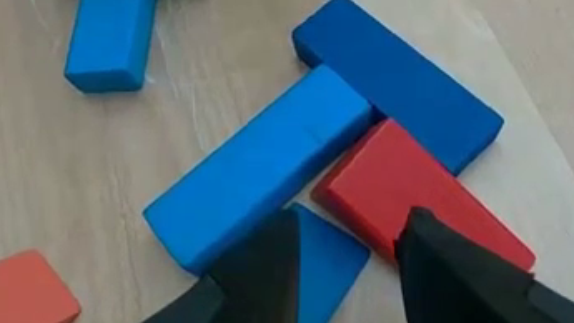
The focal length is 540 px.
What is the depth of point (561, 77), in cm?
18.0
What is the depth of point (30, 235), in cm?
18.1
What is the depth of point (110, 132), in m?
0.194
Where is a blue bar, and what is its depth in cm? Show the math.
Position in the image: (258, 168)
Endpoints: (165, 247), (353, 90)
Size in the image = sqrt((353 - 165)^2 + (247 - 90)^2) = 245 px
Real size ≈ 7.5 cm
Distance = focal length * real size / size in the image = 540 * 7.5 / 245 = 16.5 cm
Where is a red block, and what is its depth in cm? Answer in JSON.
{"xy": [388, 177], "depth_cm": 15.1}
